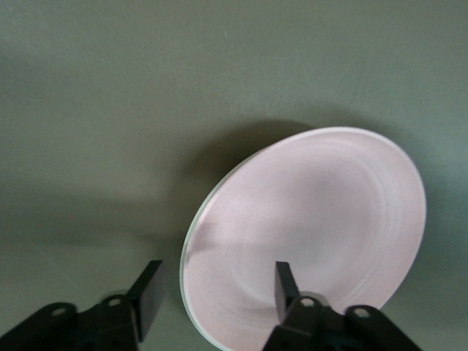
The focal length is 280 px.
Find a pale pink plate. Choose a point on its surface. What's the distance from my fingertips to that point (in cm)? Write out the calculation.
Where the fingertips would meet: pixel (218, 285), depth ~ 16.4 cm
Pale pink plate: pixel (315, 226), depth ~ 22.2 cm
Forward = object depth - fingertip depth = 22.2 - 16.4 = 5.8 cm
Right of the fingertips ~ 7.2 cm
Down from the fingertips ~ -2.5 cm
Total distance = sqrt(forward**2 + right**2 + down**2) = sqrt(5.8**2 + 7.2**2 + (-2.5)**2) = 9.6 cm
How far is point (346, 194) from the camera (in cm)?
21.9
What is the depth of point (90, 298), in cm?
20.1
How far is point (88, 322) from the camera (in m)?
0.106
